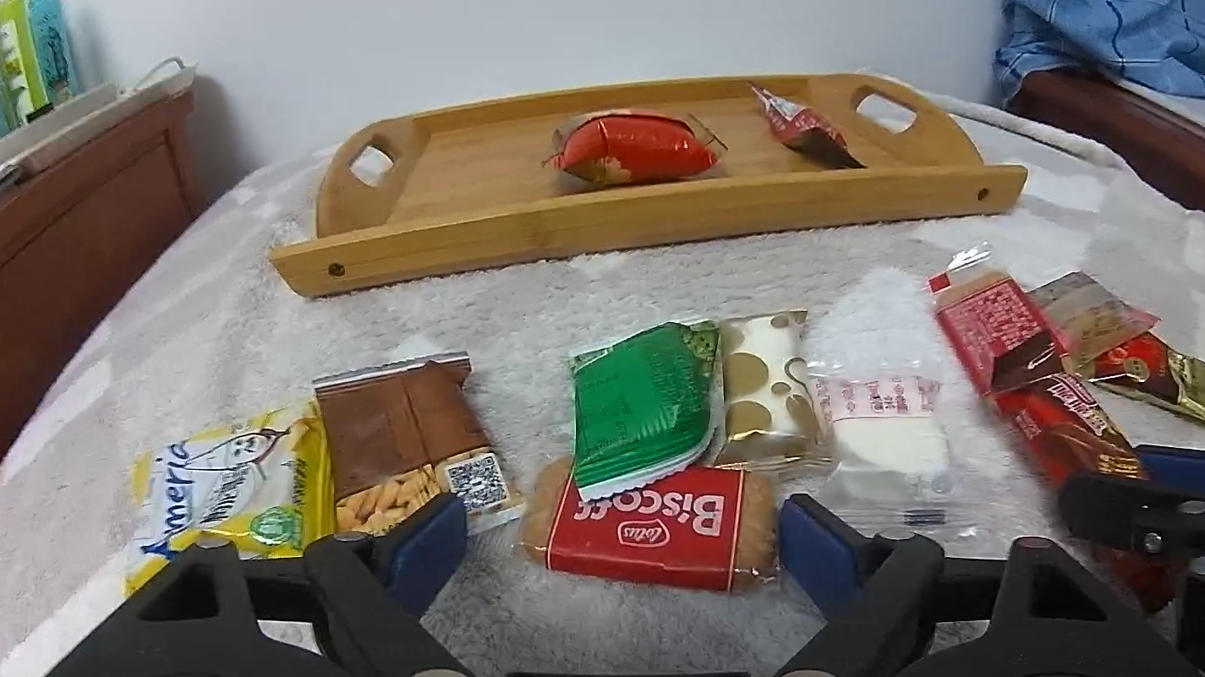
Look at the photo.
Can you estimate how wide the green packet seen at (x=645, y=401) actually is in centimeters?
~4.2 cm.
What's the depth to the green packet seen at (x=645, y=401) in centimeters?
~16.8 cm.
